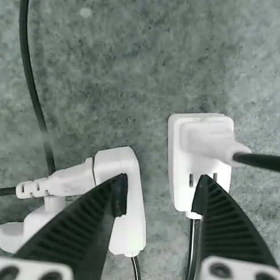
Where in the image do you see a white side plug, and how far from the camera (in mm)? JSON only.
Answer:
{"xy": [53, 178], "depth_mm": 131}

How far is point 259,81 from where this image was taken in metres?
0.137

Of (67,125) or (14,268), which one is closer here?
(14,268)

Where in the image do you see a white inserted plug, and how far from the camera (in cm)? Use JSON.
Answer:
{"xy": [205, 143], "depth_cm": 11.1}

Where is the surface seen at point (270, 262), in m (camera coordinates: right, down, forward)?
(0.038, 0.036, 0.079)

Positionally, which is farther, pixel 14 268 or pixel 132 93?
pixel 132 93

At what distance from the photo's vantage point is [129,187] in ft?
0.439

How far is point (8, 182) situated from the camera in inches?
5.68

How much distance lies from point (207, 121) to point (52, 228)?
0.257 feet

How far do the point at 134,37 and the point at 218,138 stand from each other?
6.2 centimetres

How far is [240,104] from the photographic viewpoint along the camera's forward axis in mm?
140

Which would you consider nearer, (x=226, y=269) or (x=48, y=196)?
(x=226, y=269)

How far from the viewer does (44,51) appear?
126 mm

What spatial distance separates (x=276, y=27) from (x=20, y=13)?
4.76 inches

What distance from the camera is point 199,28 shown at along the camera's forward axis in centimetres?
12.7

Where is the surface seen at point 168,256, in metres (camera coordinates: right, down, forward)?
(0.017, 0.072, 0.165)

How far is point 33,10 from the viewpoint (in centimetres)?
12.1

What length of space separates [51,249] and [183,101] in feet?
0.301

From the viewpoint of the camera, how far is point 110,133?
0.460 feet
